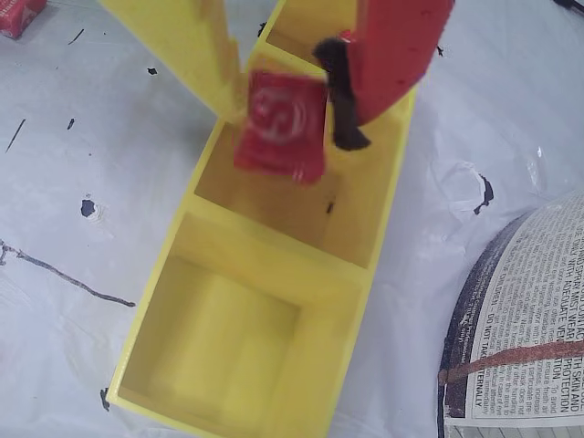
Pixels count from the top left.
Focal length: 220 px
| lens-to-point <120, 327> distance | 18cm |
